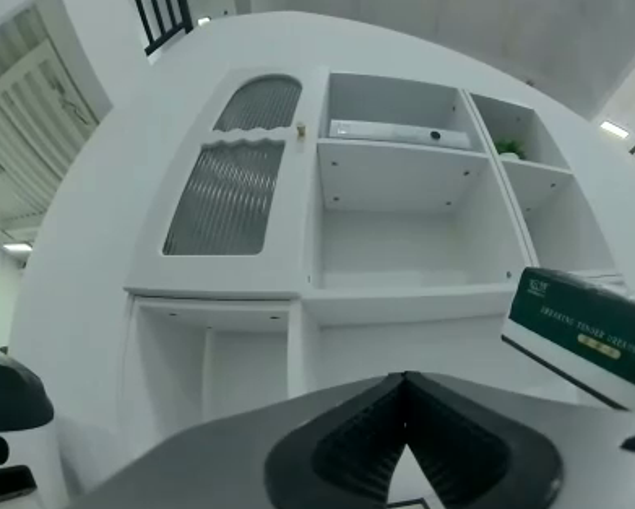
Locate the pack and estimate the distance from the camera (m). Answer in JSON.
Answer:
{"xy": [606, 337], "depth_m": 0.080}

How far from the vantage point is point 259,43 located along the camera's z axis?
1310 millimetres

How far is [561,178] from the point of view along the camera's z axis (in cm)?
41.7

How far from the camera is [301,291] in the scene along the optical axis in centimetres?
35.0

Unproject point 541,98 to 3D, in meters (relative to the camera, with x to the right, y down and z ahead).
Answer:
(1.430, -1.100, 1.012)

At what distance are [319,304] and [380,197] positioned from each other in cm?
36.5

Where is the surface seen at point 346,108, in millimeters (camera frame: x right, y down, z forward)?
(69, -455, 698)

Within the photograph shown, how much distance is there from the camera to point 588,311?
0.094 meters

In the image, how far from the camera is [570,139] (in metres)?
0.810

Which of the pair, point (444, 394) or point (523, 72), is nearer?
point (444, 394)

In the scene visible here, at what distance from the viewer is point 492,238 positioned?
431mm

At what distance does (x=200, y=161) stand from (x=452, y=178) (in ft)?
1.817

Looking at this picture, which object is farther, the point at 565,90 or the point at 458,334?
the point at 565,90

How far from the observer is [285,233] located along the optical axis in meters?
0.380

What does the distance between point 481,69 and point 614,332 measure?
6.251 feet

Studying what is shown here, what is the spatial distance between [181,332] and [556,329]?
575mm

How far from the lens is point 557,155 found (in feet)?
1.440

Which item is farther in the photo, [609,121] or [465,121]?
[609,121]
